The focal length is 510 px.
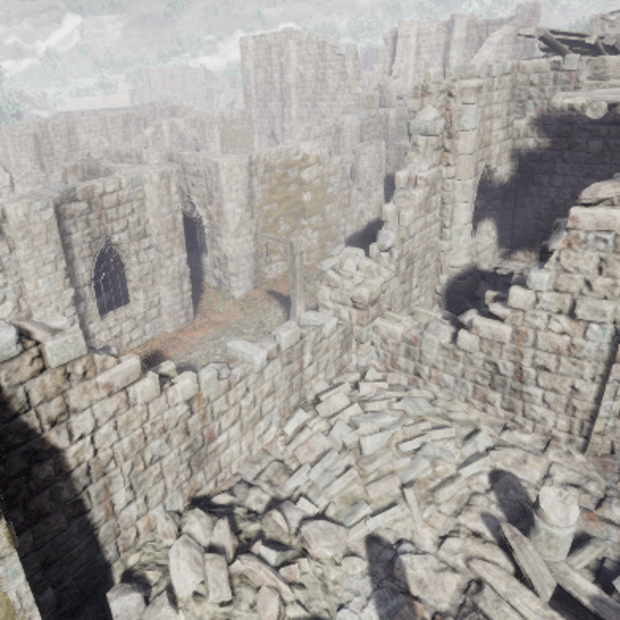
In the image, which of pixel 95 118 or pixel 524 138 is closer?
pixel 524 138

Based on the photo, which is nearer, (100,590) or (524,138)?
(100,590)

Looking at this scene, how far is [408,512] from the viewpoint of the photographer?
373 inches

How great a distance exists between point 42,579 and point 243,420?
443 centimetres

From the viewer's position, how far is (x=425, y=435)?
1041 cm

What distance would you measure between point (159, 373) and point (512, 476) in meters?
6.83

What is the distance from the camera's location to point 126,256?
17480 mm

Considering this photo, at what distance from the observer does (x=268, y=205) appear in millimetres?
22615

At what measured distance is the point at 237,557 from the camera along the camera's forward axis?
7.86m

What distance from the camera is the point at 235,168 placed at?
2019 cm

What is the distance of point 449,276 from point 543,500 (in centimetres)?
854

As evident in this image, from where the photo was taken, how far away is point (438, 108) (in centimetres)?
1376

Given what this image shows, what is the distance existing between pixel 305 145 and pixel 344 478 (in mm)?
16894

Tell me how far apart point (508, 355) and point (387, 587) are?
5.15 m

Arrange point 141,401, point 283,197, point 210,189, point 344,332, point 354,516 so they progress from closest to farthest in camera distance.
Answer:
point 141,401 < point 354,516 < point 344,332 < point 210,189 < point 283,197

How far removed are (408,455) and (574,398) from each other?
11.0ft

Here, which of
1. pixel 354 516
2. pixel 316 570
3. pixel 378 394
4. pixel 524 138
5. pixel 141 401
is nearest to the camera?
pixel 141 401

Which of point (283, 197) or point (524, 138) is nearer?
point (524, 138)

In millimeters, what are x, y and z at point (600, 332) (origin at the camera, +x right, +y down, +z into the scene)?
(5022, 335, 9953)

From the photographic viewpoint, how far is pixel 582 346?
1021 cm

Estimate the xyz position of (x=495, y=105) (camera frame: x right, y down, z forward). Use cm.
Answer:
(574, -655, 1676)

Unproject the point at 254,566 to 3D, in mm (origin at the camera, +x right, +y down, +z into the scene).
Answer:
(-866, 3704, 7609)

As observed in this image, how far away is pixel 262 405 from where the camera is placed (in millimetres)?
10547
